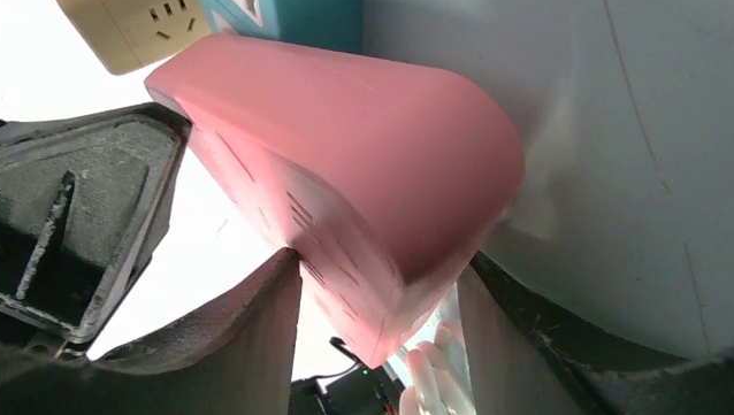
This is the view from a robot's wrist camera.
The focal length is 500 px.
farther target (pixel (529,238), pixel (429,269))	Pixel (529,238)
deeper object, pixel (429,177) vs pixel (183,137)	Pixel (183,137)
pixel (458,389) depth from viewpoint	18 centimetres
